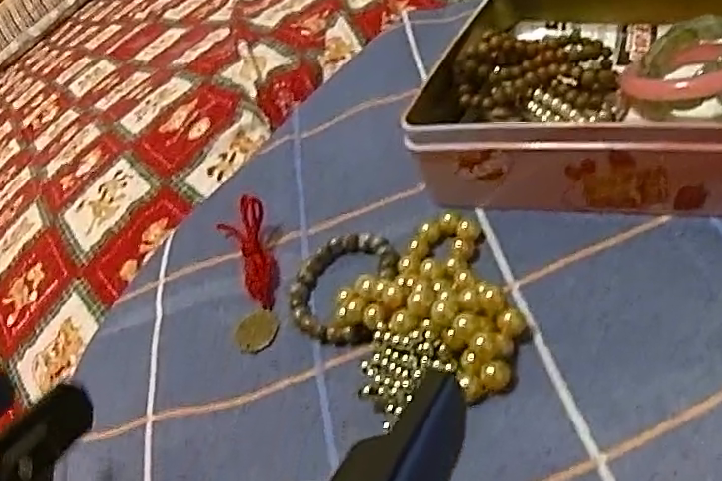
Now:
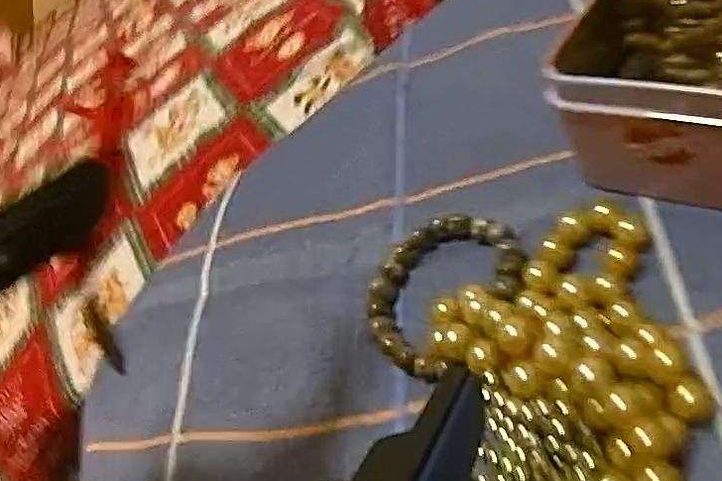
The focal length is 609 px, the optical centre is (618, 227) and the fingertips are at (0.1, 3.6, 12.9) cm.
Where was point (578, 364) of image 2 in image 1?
[436, 305]
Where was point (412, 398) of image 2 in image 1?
[326, 359]
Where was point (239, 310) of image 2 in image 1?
[190, 323]
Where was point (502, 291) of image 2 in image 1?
[383, 276]
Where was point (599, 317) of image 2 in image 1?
[450, 284]
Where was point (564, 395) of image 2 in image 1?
[429, 328]
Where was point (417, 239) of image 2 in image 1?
[320, 255]
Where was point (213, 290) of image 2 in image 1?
[167, 312]
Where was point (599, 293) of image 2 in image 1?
[449, 268]
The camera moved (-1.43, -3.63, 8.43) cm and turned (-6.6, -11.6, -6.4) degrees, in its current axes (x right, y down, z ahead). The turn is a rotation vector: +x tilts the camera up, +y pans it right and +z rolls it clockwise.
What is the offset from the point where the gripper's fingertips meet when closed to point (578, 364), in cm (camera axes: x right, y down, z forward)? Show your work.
In image 1: (436, 305)
Lens distortion: small
Corrected for the turn = (436, 305) rotated by (6.6, 11.6, 6.4) degrees = (562, 220)
Parallax in y = 220 - 364 = -144 px
Pixels from centre = 220 - 227 = -7 px
Depth = (focal length · move down - pixels from centre · move ahead) / parallax = (609 · (-3.63) - (-7) · 8.43) / (-144) = (-2210.67 - (-59.01)) / (-144) = -2151.66 / (-144) = 14.9 cm
Right of the camera = (x - centre x) · depth / focal length = (578 - 618) · 14.9 / 609 = -1.0 cm
Down from the camera = (y - centre y) · depth / focal length = (364 - 227) · 14.9 / 609 = 3.4 cm
From the fingertips = (right, down, depth) - fingertips = (-1.0, 3.4, 14.9) - (0.1, 3.6, 12.9) = (-1.1, -0.2, 2.0) cm
Between the fingers? no
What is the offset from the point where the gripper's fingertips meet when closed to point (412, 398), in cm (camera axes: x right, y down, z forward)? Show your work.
In image 1: (326, 359)
Lens distortion: large, but it mostly cancels out here
Corrected for the turn = (326, 359) rotated by (6.6, 11.6, 6.4) degrees = (461, 256)
Parallax in y = 256 - 398 = -142 px
Pixels from centre = 256 - 227 = 29 px
Depth = (focal length · move down - pixels from centre · move ahead) / parallax = (609 · (-3.63) - 29 · 8.43) / (-142) = (-2210.67 - 244.47) / (-142) = -2455.14 / (-142) = 17.3 cm
Right of the camera ≈ -6.3 cm
Down from the camera ≈ 5.2 cm
From the fingertips = (right, down, depth) - fingertips = (-6.3, 5.2, 17.3) - (0.1, 3.6, 12.9) = (-6.4, 1.6, 4.4) cm
Between the fingers? no
